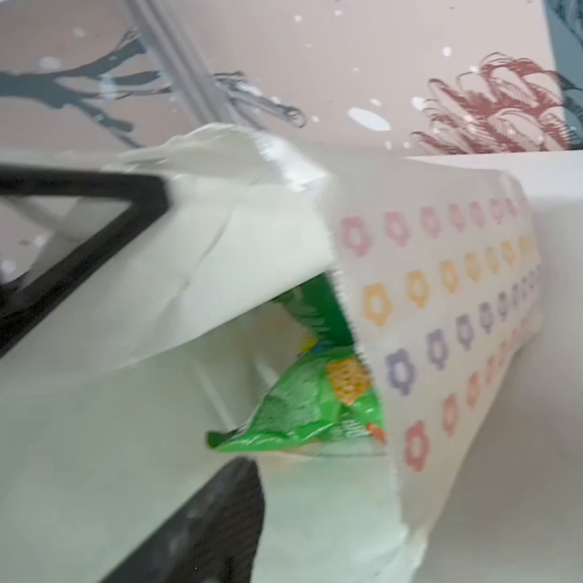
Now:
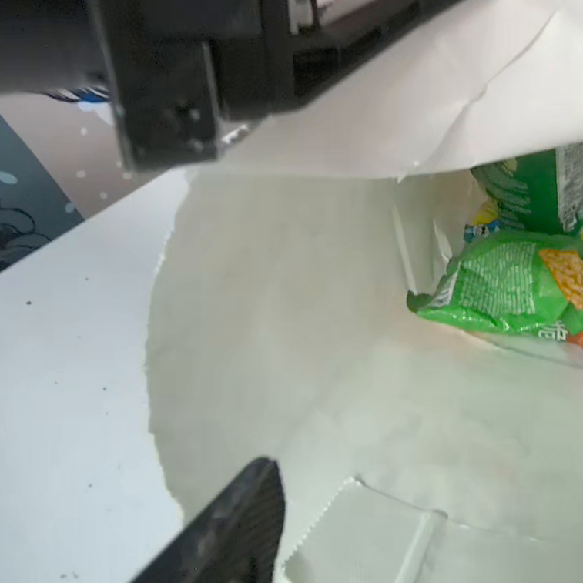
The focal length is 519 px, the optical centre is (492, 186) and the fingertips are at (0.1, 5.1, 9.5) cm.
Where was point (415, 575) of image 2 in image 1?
out of view
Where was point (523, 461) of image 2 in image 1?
[304, 547]
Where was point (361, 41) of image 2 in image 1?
[46, 296]
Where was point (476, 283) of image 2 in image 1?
[275, 407]
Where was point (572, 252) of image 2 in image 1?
[351, 357]
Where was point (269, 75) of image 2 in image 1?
out of view
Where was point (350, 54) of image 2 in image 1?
[39, 307]
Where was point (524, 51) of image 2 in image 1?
[215, 242]
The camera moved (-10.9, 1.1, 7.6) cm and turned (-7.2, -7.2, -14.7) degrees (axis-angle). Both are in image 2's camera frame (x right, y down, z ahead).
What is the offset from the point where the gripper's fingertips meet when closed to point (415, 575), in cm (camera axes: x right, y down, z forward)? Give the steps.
Same point in image 1: out of view, so can't triangulate
Depth ~ 15.4 cm
Right of the camera ~ -2.3 cm
Down from the camera ~ 10.8 cm
From the fingertips = (right, down, depth) - fingertips = (-2.3, 10.8, 15.4) - (0.1, 5.1, 9.5) = (-2.4, 5.7, 5.9) cm
If I closed now, would that point be between the fingertips? no
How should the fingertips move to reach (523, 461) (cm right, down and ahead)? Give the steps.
Same point in image 1: (304, 547)
Lens distortion: small
With the camera's turn undone = (304, 547) rotated by (7.2, 7.2, 14.7) degrees = (317, 402)
Shift in x = 317 - 523 = -206 px
Pixels from centre = 317 - 492 = -175 px
Depth = (focal length * move right - pixels from centre * move ahead) / shift = (519 * (-10.9) - (-175) * 7.6) / (-206) = (-5657.1 - (-1330)) / (-206) = -4327.1 / (-206) = 21.0 cm
Right of the camera ~ 1.3 cm
Down from the camera ~ 10.4 cm
From the fingertips = (right, down, depth) - fingertips = (1.3, 10.4, 21.0) - (0.1, 5.1, 9.5) = (1.2, 5.3, 11.5) cm
If I closed now, would that point be between the fingertips? no
